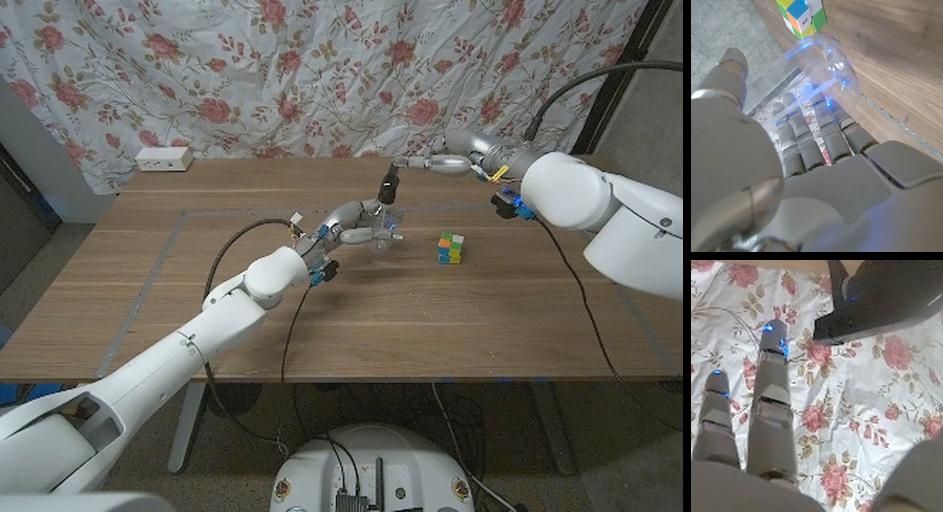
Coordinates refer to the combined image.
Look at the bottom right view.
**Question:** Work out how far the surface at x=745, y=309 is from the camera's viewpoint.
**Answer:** Around 25.3 inches.

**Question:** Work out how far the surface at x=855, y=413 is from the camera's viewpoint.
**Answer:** Around 28.0 inches.

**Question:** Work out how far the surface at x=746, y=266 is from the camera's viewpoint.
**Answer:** Around 26.2 inches.

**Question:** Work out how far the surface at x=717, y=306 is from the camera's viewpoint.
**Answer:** Around 24.4 inches.

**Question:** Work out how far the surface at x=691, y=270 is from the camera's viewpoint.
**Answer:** Around 23.8 inches.

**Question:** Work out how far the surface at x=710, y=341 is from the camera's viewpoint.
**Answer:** Around 23.6 inches.

